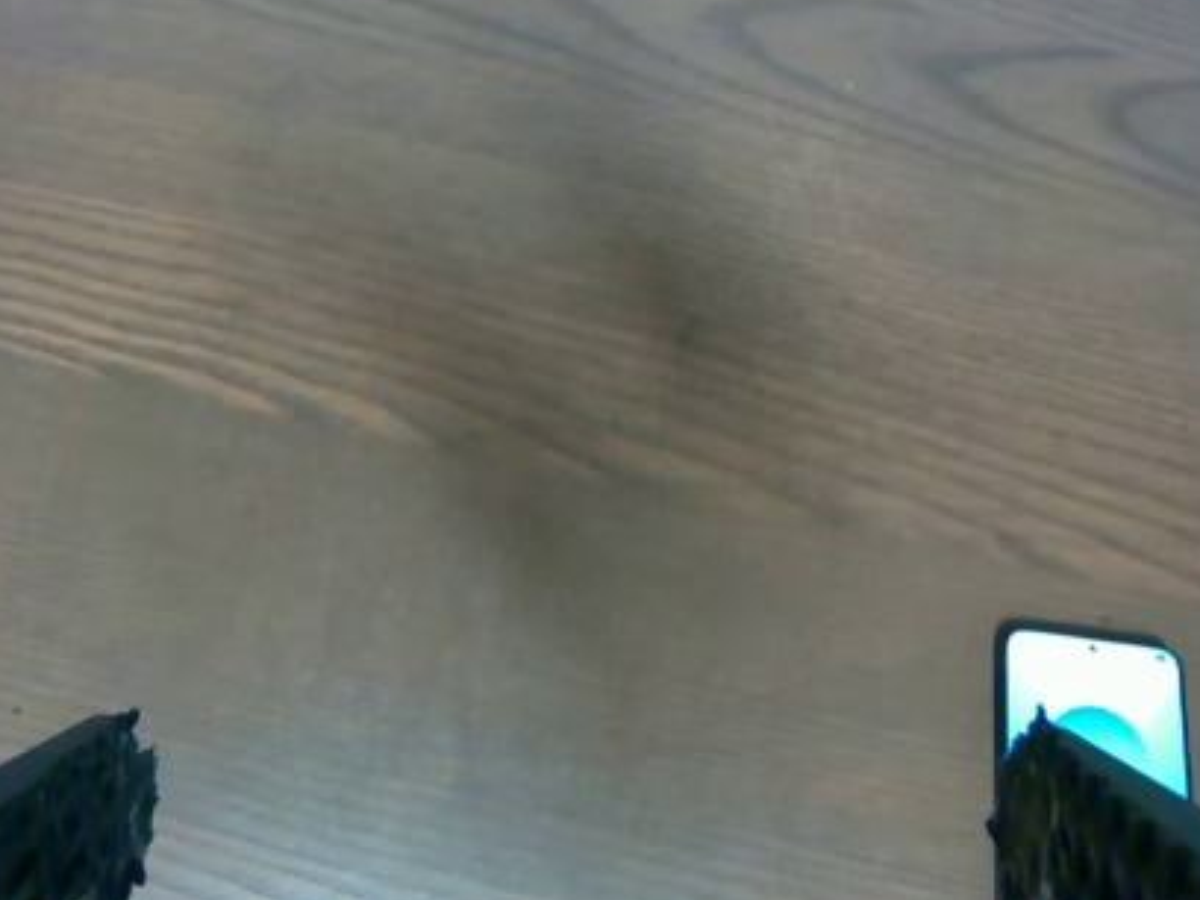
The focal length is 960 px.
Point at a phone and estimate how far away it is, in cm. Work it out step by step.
Position in the image: (1101, 675)
Edge pixels: (994, 691), (1186, 720)
Apparent span = sqrt((1186 - 994)**2 + (720 - 691)**2) = 194 px
Physical span ~ 7.7 cm
Distance = focal length * physical span / apparent span = 960 * 7.7 / 194 = 38.1 cm
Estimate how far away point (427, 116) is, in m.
0.444
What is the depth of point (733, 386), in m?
0.413
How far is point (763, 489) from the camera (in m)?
0.399
